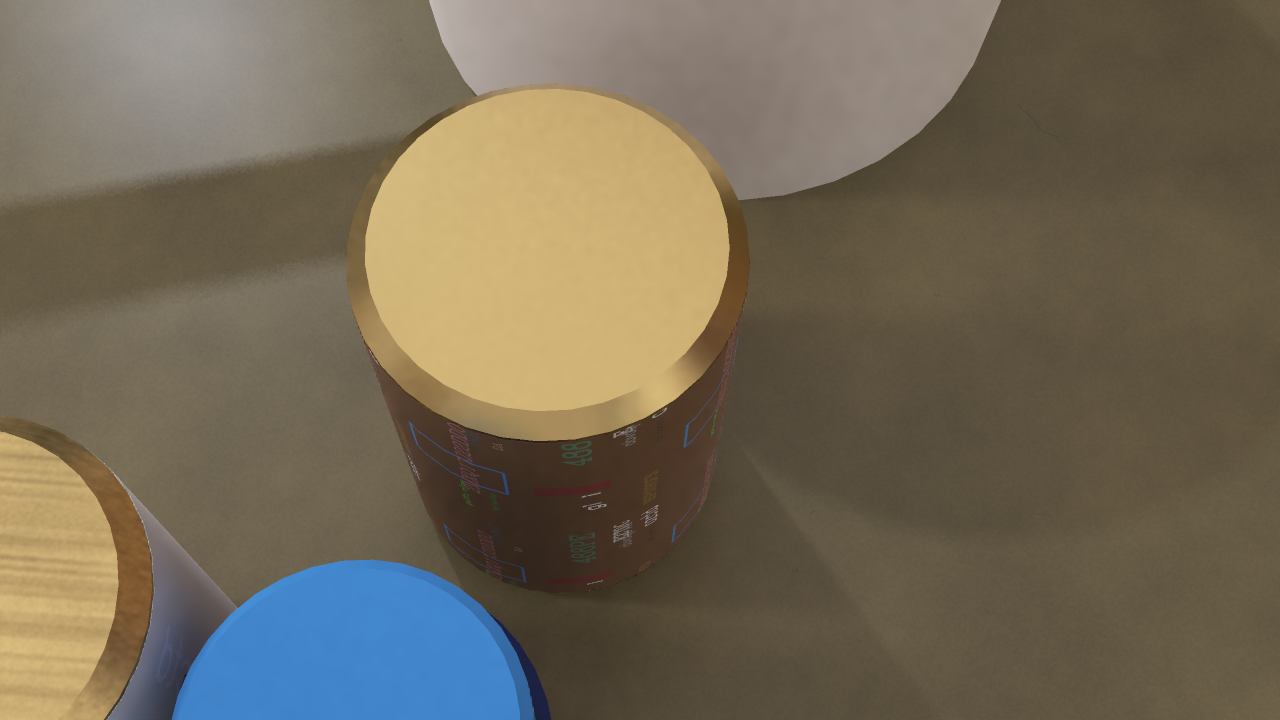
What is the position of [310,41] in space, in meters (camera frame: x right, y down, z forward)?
(-0.093, -0.089, 0.419)

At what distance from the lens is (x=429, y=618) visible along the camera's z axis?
0.776 feet

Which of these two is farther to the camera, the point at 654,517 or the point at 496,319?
the point at 654,517

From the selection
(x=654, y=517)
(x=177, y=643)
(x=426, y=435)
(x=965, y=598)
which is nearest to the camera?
(x=177, y=643)

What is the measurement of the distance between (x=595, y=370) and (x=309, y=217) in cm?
16.3

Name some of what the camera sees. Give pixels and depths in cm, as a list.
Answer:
- can [553,327]: 26.3 cm

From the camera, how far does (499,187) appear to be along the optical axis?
275 mm

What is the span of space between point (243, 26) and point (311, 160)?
0.049 m

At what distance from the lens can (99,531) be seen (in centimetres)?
23.5

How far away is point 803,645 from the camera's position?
1.157ft

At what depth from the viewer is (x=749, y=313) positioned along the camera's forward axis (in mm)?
387

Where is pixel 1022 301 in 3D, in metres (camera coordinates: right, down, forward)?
(0.100, -0.015, 0.390)

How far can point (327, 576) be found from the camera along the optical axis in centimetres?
23.9

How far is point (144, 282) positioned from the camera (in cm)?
38.8

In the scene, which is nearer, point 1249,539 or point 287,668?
point 287,668

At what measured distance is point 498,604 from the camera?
1.166ft

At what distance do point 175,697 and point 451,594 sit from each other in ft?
0.176

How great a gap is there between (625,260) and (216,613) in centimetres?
10.1
